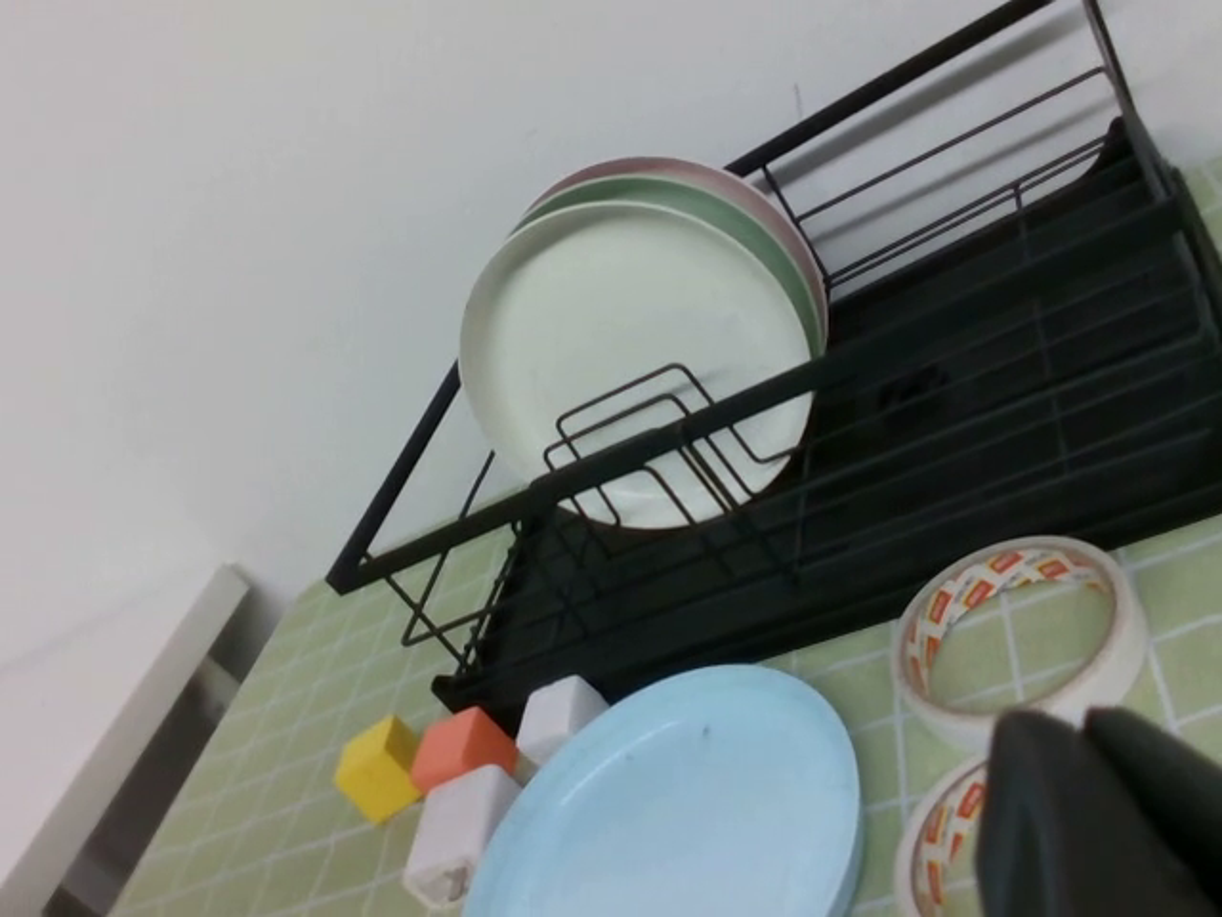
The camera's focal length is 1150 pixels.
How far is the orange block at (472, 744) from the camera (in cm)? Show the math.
Physical size ≈ 4.8 cm
Edge pixels: (414, 758), (509, 736)
Size in the image = √((509 - 414)² + (758 - 736)²) = 98 px
Depth = focal length · physical size / size in the image = 1150 · 4.8 / 98 = 56.3 cm
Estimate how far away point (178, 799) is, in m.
0.772
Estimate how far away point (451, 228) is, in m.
0.793
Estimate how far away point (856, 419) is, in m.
0.611
